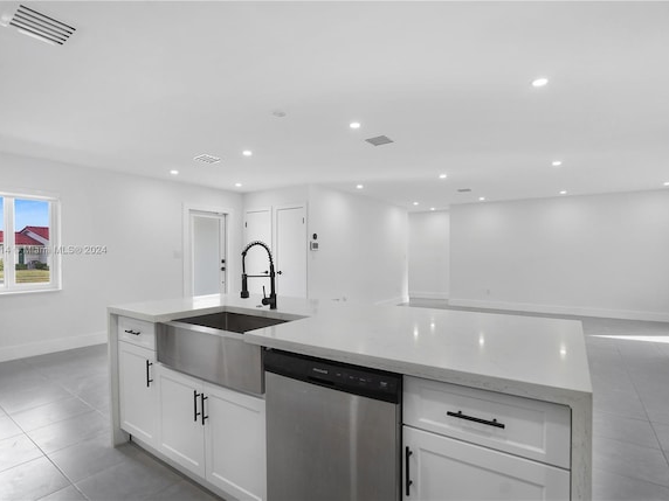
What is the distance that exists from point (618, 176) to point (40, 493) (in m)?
7.51

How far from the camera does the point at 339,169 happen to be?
514 centimetres

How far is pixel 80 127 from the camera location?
3330 millimetres

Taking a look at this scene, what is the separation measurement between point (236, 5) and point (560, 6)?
158 cm

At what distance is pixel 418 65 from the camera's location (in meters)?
2.31

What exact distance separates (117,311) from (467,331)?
2.11 meters

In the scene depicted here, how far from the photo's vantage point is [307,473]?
1.38 meters

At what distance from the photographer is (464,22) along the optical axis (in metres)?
1.87

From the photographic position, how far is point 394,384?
1.19 m

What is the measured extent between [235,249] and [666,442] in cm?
632

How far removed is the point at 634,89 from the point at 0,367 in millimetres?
6516

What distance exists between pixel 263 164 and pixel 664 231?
24.5 ft

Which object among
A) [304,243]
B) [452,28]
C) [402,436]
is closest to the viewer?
[402,436]

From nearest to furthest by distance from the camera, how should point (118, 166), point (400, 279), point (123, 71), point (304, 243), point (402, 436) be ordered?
point (402, 436), point (123, 71), point (118, 166), point (304, 243), point (400, 279)

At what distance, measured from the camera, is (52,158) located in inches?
175

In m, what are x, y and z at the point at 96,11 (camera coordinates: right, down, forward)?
(-1.17, -1.18, 1.75)

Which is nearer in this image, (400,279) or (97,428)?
(97,428)

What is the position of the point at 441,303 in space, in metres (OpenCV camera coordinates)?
(2.68, 1.32, 8.95)

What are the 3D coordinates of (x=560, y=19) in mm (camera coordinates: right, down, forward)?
(1165, -1193, 1848)

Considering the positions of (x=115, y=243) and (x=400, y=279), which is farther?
(x=400, y=279)

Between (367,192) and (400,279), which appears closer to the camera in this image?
(367,192)

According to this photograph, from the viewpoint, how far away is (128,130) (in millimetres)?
3416

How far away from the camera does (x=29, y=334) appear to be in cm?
435
